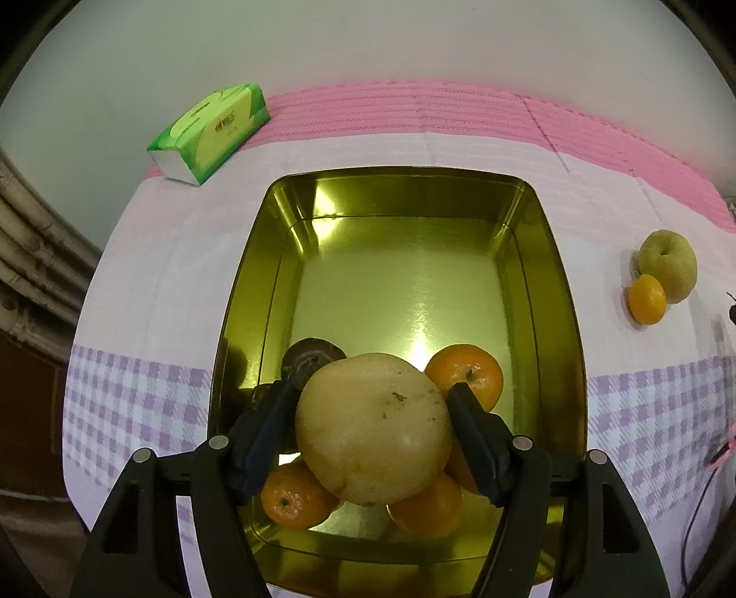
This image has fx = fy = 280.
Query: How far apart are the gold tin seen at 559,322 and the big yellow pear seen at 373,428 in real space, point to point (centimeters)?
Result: 11.5 centimetres
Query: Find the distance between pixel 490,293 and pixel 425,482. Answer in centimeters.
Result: 12.9 centimetres
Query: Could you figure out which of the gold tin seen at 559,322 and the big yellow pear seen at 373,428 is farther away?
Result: the gold tin
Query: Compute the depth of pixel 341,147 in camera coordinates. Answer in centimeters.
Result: 24.8 centimetres
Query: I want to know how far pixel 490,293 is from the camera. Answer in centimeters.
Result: 17.5 centimetres
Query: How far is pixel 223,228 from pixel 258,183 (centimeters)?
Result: 5.7 centimetres
